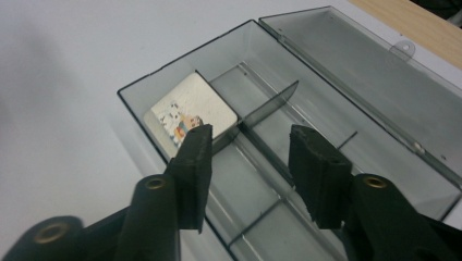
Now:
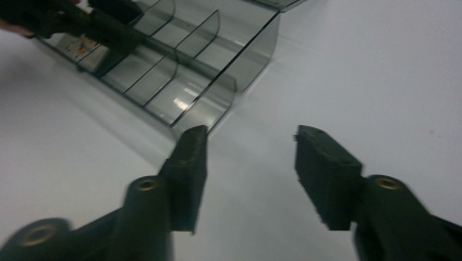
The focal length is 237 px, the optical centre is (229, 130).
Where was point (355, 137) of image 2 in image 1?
out of view
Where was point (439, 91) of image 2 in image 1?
out of view
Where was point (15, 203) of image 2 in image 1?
out of view
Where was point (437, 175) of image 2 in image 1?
out of view
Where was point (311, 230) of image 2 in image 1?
out of view
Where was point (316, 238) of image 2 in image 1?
out of view
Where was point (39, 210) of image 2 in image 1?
out of view
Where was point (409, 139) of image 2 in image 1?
out of view
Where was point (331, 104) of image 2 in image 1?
out of view
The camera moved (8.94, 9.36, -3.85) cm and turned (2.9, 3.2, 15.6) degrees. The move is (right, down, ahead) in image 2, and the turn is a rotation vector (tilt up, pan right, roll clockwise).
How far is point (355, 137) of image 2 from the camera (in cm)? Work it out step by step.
Match in image 1: out of view, so can't triangulate
Estimated depth ~ 16.8 cm
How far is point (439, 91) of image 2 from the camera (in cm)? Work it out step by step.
Match in image 1: out of view, so can't triangulate
Estimated depth ~ 18.2 cm
